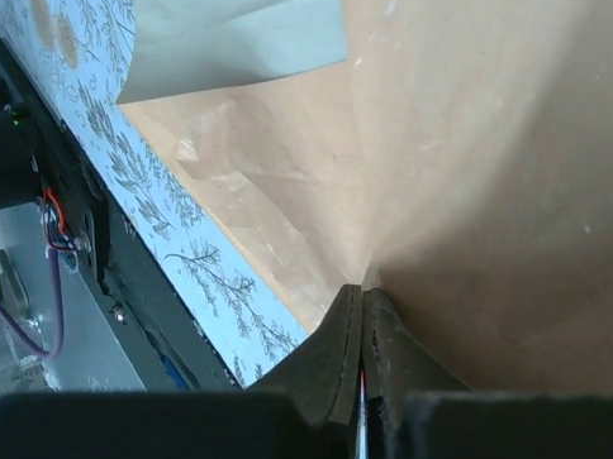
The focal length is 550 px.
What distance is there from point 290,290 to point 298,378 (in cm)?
9.2

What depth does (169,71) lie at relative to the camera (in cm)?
18.0

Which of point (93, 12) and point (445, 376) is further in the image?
point (93, 12)

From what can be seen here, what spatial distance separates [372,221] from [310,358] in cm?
5.3

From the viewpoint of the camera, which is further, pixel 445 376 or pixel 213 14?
pixel 213 14

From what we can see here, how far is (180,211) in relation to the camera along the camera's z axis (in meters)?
0.246

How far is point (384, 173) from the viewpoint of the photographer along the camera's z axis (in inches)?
5.12

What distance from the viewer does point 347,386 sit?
81 mm

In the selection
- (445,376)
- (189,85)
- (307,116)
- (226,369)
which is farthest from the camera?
(226,369)

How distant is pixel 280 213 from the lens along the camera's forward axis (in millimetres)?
166

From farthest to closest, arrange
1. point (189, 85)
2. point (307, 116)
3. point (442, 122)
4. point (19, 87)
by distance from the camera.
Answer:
1. point (19, 87)
2. point (189, 85)
3. point (307, 116)
4. point (442, 122)

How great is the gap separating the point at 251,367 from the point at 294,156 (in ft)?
0.373

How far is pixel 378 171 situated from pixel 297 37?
4.1 cm

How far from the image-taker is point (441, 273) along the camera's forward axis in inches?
4.84

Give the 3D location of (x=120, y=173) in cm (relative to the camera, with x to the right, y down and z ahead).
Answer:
(-9.5, -2.9, 29.5)

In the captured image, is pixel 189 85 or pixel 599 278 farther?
pixel 189 85

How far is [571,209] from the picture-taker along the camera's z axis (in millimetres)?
94

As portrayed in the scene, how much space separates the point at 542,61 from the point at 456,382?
5.7cm

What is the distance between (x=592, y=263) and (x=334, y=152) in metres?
0.071

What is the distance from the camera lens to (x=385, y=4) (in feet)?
0.376

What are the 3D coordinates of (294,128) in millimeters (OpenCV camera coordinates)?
(-3, -28, 151)

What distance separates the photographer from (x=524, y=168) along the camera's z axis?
0.327ft

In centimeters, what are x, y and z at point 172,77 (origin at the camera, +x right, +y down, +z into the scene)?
(-4.2, -4.8, 17.8)
